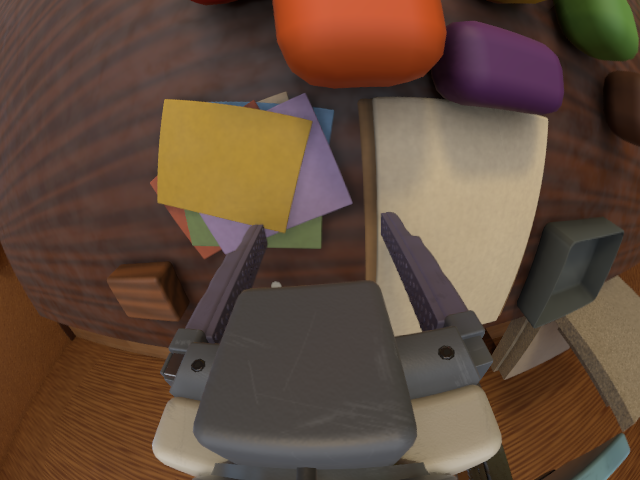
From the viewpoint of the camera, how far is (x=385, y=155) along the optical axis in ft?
0.540

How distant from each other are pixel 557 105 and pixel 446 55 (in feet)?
0.312

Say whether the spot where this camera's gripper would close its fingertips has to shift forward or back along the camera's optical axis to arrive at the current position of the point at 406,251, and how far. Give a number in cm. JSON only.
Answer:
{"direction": "back", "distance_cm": 5.2}

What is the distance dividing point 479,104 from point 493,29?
54 mm

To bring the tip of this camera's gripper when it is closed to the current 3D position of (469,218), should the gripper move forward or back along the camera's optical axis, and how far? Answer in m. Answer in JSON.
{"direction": "forward", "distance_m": 0.019}

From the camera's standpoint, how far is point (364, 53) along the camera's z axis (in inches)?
3.28

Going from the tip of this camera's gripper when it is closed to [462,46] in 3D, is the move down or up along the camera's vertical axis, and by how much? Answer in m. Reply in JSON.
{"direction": "up", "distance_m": 0.102}

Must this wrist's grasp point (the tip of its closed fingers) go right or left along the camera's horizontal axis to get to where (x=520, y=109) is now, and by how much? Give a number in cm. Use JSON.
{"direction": "right", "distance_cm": 13.7}

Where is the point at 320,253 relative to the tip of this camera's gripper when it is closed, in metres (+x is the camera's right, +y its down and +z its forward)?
(-0.002, 0.020, 0.048)

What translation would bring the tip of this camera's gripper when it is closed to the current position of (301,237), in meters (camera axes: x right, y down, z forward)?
(-0.017, 0.006, 0.032)

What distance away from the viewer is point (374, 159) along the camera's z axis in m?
0.174

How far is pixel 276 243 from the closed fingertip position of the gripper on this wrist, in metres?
0.053

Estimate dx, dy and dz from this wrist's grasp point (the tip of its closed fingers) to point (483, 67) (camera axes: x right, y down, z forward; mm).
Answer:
(90, -89, -78)

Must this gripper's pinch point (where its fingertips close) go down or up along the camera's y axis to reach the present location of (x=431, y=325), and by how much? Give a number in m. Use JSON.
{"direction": "down", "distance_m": 0.039}

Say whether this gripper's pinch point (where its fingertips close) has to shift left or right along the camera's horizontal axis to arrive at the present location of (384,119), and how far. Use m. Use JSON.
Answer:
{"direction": "right", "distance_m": 0.043}

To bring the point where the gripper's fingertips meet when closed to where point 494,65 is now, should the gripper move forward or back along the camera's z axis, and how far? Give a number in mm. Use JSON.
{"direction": "back", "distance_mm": 81}

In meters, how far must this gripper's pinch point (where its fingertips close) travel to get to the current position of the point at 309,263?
0.061

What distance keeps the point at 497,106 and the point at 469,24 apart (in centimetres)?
5.7

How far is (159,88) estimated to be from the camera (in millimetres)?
143

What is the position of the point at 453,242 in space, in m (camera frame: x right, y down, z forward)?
(0.122, 0.002, 0.200)
